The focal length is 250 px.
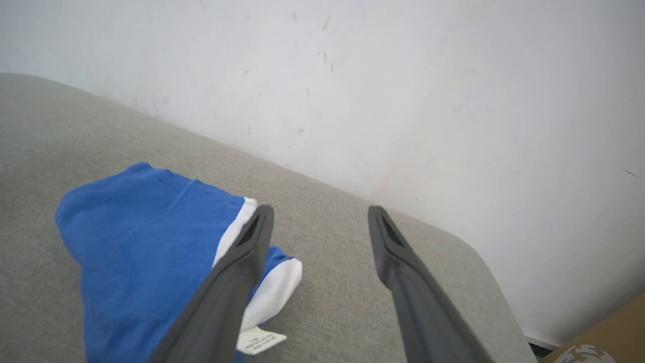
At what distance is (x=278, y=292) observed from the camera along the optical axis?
0.189 meters

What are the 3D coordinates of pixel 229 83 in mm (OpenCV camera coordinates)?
(-211, -224, 566)

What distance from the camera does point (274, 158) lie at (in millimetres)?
629

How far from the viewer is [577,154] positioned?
46.3cm

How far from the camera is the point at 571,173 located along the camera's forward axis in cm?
48.1

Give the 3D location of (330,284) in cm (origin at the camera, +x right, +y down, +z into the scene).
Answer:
(1.1, 11.3, 27.2)

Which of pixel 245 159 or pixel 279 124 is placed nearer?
pixel 245 159

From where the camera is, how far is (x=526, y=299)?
65.0cm

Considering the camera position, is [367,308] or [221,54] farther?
[221,54]

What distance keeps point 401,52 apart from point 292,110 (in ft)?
0.831

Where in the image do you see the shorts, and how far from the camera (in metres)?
(136, 262), 0.190 metres

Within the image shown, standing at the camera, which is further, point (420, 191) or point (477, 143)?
point (420, 191)

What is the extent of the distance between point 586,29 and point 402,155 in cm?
36.4

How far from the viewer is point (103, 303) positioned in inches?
6.31

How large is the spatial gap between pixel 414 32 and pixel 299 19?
0.710ft

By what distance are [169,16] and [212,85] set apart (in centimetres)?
16.4

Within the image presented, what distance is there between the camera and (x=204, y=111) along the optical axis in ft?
2.011

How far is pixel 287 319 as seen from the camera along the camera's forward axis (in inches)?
8.88
